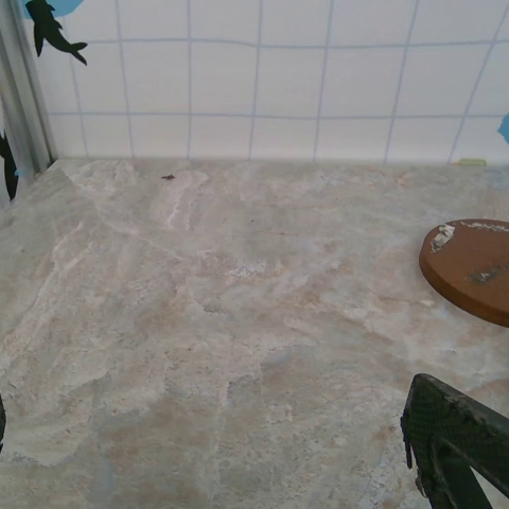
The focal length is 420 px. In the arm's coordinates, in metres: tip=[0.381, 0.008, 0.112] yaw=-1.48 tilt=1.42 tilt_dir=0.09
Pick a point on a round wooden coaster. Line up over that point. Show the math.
Round wooden coaster: at (479, 262)
Going straight down, the gripper lands: below the image
Error right in the image: about 0.187 m
Error up in the image: about 0.166 m
Image right, in the arm's axes = (cos(yaw), sin(yaw)) = (cos(-1.48), sin(-1.48)) = (0.091, -0.996)
Image up, in the arm's axes = (-sin(yaw), cos(yaw)) = (0.996, 0.091)
Move = error right * image right + error up * image up = 0.187 * (0.091, -0.996) + 0.166 * (0.996, 0.091) = (0.182, -0.171) m
Goal = tip + move = (0.381, 0.008) + (0.182, -0.171) = (0.563, -0.163) m
Distance to move = sqrt(0.182^2 + (-0.171)^2) = 0.250 m
Already lined up (within 0.02 m)? 0.250 >= 0.02, so no
